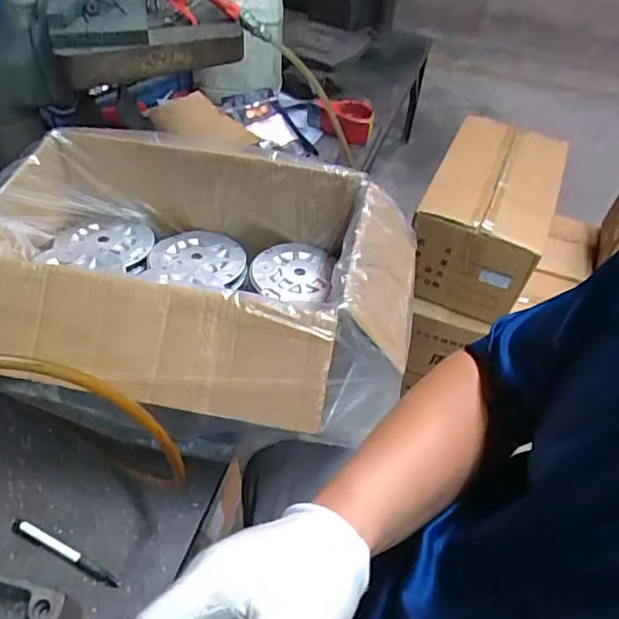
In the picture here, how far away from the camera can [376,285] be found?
2.020 feet

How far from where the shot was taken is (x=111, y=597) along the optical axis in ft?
1.821

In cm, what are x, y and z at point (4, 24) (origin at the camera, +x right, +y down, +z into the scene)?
(-37.5, -35.0, 66.5)

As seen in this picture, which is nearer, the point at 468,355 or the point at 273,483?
the point at 468,355

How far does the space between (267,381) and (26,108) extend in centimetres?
56.7

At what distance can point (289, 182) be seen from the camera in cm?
71.0

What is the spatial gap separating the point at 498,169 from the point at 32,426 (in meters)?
0.979

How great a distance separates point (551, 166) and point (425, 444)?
95.9cm

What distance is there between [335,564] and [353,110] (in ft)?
3.266

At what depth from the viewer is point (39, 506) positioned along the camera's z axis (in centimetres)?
61.4

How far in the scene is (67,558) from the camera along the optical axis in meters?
0.578

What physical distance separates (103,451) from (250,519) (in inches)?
8.17

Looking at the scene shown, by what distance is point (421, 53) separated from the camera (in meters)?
1.883

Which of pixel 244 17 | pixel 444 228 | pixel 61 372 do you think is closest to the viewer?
pixel 61 372

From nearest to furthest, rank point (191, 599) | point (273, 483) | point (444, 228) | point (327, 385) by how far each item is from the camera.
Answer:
point (191, 599)
point (327, 385)
point (273, 483)
point (444, 228)

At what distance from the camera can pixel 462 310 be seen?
1118 millimetres

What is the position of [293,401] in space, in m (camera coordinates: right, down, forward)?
(-0.016, 0.094, 0.551)

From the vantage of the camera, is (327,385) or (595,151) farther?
(595,151)

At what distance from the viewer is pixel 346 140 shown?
1.109 metres

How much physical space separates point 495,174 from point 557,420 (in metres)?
0.940

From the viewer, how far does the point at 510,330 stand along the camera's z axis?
1.304 feet

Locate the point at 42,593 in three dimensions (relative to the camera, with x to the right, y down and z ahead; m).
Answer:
(-0.253, 0.270, 0.513)

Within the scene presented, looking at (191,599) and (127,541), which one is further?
(127,541)
